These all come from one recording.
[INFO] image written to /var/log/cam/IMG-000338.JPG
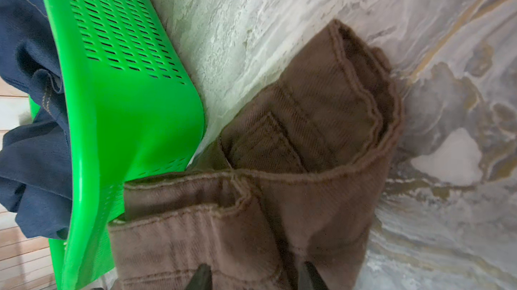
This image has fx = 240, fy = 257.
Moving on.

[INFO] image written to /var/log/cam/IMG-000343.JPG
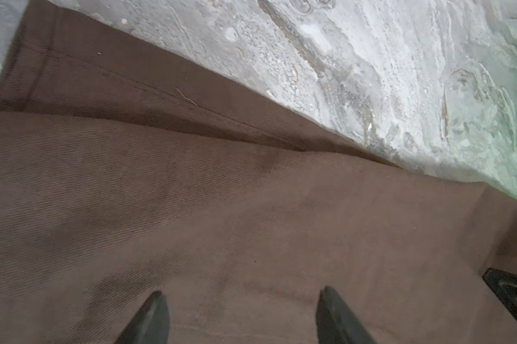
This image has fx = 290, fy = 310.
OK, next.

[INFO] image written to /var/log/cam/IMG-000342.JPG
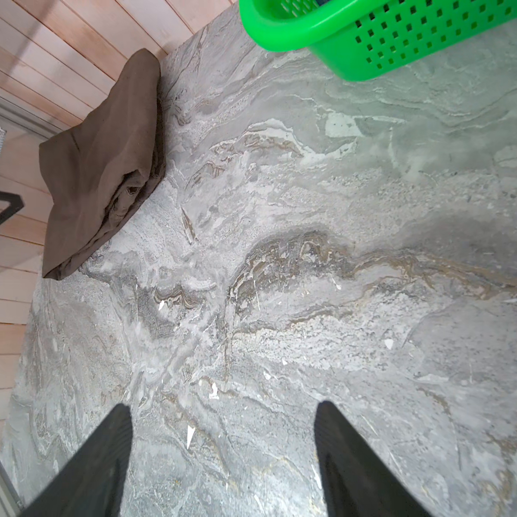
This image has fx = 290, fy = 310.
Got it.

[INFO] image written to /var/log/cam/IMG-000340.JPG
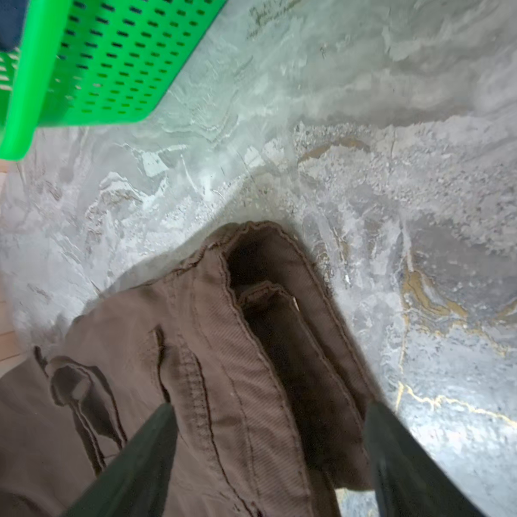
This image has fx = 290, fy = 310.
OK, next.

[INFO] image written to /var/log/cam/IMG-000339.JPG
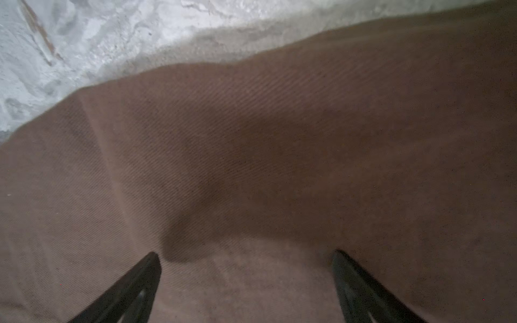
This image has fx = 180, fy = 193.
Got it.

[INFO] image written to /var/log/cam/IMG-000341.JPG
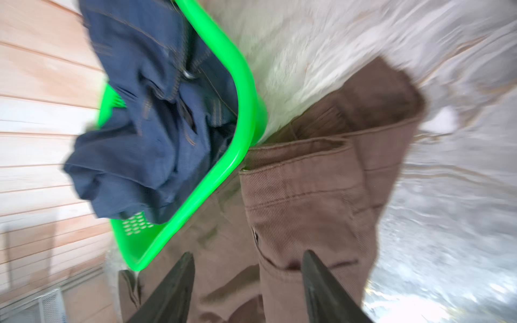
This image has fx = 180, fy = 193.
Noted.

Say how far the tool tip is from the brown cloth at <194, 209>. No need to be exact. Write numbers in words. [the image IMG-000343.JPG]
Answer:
four inches
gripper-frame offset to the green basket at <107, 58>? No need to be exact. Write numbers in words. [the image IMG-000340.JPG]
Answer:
three inches to the left; four inches up; five inches forward
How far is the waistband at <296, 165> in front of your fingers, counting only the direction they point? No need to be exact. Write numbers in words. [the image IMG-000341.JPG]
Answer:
three inches
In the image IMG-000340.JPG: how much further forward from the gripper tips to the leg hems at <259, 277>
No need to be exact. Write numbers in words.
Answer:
four inches
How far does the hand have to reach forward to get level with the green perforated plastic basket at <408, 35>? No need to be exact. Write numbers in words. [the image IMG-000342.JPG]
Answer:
six inches
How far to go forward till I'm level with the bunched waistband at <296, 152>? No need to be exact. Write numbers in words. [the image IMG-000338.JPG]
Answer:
two inches
